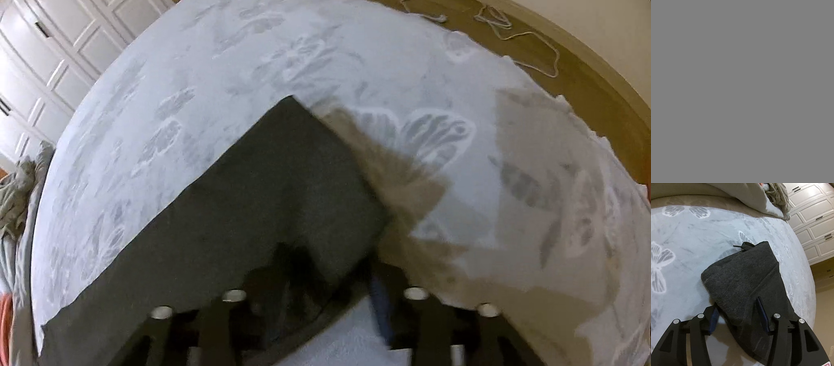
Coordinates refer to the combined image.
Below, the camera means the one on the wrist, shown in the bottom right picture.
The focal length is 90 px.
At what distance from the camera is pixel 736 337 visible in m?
0.111

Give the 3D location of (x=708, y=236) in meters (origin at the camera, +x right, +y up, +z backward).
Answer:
(-0.061, 0.071, -0.141)

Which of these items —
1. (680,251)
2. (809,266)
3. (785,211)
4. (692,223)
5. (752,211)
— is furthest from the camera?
(809,266)

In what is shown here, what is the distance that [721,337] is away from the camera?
0.100 m

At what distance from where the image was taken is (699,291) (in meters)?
0.105

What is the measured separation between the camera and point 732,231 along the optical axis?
0.186 m

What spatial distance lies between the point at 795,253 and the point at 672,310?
2.405 ft

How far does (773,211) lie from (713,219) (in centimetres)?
48.8

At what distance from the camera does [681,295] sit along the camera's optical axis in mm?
88

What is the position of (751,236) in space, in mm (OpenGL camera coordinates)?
(25, 106, -229)

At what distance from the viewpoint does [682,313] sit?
0.081 meters

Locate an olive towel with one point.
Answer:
[777,195]

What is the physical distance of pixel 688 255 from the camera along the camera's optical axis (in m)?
0.108

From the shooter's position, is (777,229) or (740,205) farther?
(777,229)

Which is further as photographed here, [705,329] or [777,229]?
[777,229]

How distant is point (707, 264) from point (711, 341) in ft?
0.376

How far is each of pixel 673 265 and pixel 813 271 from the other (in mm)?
4743

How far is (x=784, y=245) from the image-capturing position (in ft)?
1.359
